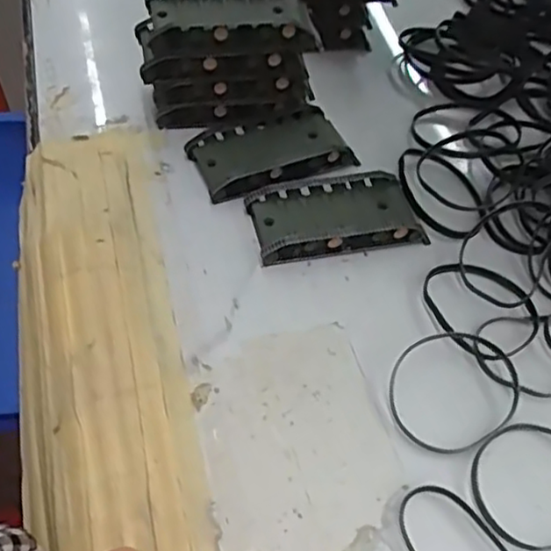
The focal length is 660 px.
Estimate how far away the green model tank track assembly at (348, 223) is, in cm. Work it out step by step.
Edge pixels: (253, 227), (409, 206)
Real size ≈ 8.8 cm
Size in the image = √((409 - 253)² + (227 - 206)²) = 157 px
Depth = focal length · real size / size in the image = 660 · 8.8 / 157 = 37.0 cm
